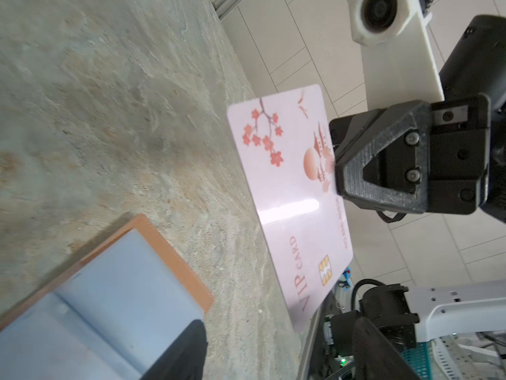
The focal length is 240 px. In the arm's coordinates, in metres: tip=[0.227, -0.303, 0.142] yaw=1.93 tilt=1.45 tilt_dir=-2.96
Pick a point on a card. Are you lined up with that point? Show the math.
Card: pixel (284, 205)
Going straight down, the gripper lands at: (280, 326)
Gap right in the picture: about -0.029 m
Gap up in the picture: about 0.028 m
Picture right, in the arm's axes = (cos(yaw), sin(yaw)) = (cos(1.93), sin(1.93)) = (-0.352, 0.936)
Picture up, in the arm's axes = (-sin(yaw), cos(yaw)) = (-0.936, -0.352)
Move = gap right * picture right + gap up * picture up = -0.029 * (-0.352, 0.936) + 0.028 * (-0.936, -0.352) = (-0.016, -0.037) m
Goal = tip + move = (0.227, -0.303) + (-0.016, -0.037) = (0.211, -0.340) m
Distance to move = sqrt((-0.016)^2 + (-0.037)^2) = 0.040 m
Lined up (within 0.02 m)? 0.040 >= 0.02, so no
